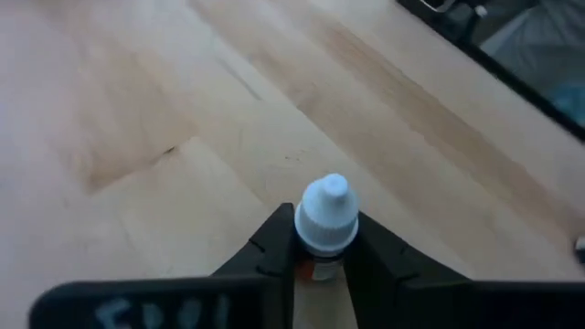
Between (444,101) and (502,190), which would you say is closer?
(502,190)

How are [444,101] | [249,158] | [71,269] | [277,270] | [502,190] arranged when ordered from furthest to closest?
[444,101], [502,190], [249,158], [71,269], [277,270]

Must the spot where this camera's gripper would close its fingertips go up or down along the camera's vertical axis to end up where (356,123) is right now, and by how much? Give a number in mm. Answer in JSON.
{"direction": "up", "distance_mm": 39}

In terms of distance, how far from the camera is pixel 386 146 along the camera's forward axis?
0.437 feet

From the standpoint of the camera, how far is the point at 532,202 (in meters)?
0.14

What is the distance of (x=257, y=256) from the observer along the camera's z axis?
66mm

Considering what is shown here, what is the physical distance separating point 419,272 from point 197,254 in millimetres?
63

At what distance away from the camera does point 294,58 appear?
14.6 cm

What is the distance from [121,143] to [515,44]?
10.04 inches

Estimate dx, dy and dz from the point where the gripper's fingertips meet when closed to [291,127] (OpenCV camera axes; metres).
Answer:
(-0.012, -0.036, 0.015)

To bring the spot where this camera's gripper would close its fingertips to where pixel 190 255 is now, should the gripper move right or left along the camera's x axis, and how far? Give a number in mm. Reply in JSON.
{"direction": "left", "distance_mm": 42}

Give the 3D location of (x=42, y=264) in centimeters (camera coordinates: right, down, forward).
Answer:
(-6.8, 2.6, 7.9)

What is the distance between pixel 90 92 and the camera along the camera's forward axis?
0.355ft

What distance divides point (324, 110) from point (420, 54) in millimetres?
87

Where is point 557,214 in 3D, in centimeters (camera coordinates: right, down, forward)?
(12.6, 2.3, 14.1)

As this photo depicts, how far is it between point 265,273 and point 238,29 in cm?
12.7

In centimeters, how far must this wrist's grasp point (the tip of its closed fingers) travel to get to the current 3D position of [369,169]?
3.2

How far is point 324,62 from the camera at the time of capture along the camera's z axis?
15.1cm

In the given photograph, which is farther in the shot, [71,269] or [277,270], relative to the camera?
[71,269]

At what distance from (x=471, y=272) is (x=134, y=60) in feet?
0.52

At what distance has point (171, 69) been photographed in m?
0.12

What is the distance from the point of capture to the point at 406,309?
0.06m

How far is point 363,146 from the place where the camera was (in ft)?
0.42

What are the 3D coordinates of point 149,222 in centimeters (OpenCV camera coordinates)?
(-4.5, 1.7, 9.1)

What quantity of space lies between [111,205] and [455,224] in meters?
0.13

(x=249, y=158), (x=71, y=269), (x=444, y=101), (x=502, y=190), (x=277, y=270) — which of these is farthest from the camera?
(x=444, y=101)

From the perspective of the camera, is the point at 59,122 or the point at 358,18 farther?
the point at 358,18
